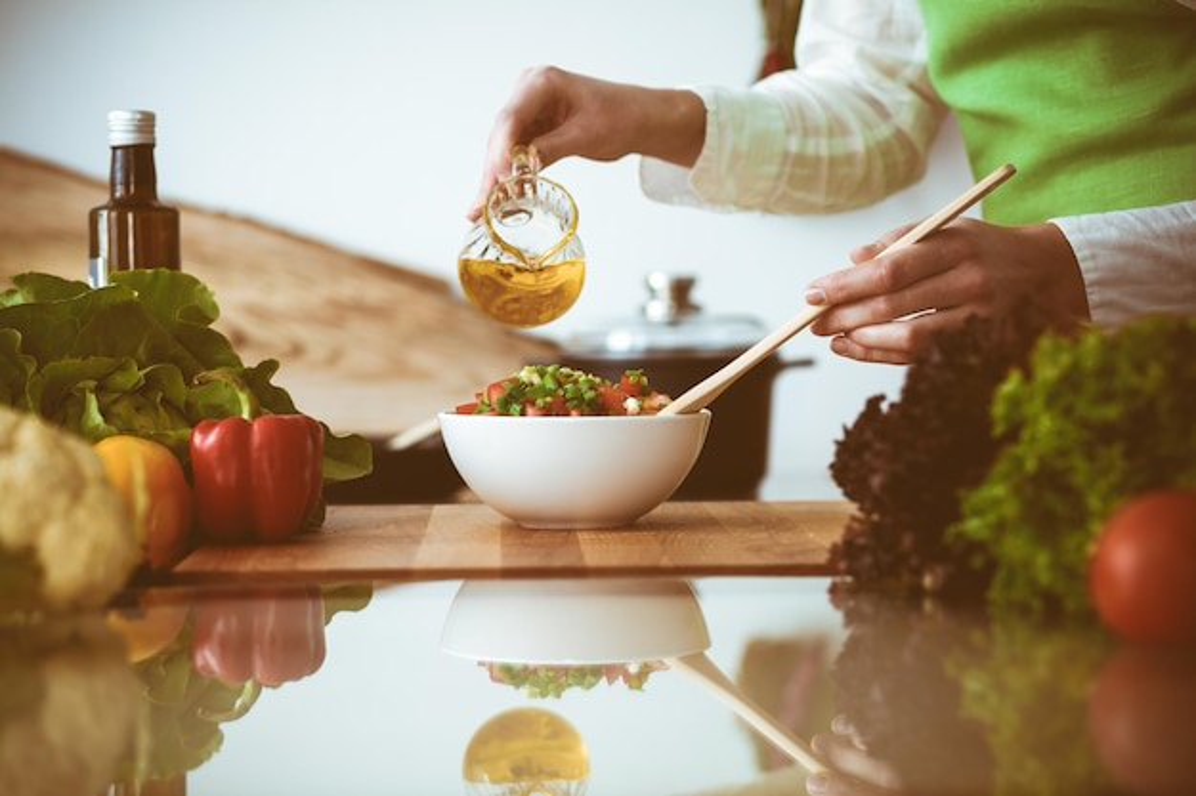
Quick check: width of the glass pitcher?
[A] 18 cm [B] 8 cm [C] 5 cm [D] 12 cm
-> [B] 8 cm
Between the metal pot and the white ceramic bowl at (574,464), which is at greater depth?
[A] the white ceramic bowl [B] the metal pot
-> [B] the metal pot
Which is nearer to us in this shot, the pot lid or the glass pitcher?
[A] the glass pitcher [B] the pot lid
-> [A] the glass pitcher
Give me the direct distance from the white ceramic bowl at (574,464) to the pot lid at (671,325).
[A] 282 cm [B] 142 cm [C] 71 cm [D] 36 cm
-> [C] 71 cm
